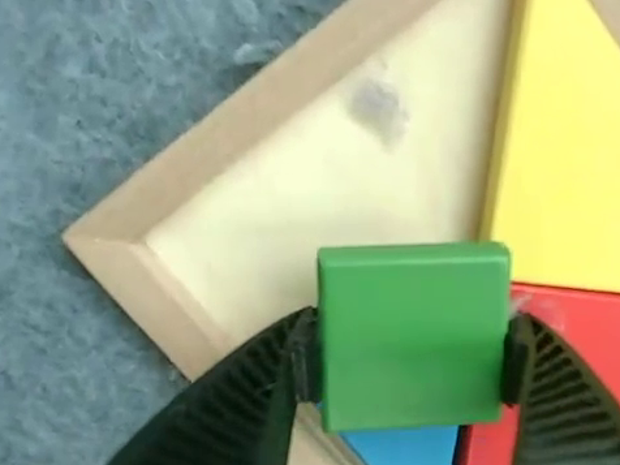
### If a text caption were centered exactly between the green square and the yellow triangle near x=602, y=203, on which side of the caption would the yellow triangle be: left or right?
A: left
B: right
B

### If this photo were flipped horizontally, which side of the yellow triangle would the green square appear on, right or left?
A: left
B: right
B

